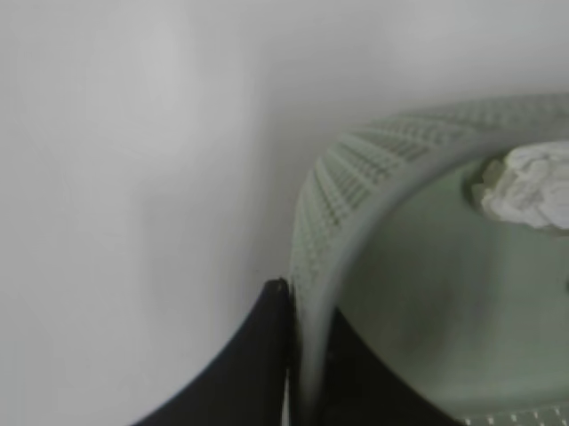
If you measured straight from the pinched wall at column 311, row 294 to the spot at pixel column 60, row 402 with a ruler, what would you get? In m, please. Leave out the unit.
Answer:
0.148
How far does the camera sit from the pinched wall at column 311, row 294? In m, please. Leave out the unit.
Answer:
0.108
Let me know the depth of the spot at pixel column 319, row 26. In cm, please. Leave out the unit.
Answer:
15.0
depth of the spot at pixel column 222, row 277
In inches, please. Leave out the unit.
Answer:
6.9
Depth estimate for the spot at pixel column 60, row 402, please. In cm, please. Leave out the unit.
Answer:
19.1
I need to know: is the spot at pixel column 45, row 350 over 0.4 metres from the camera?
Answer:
no
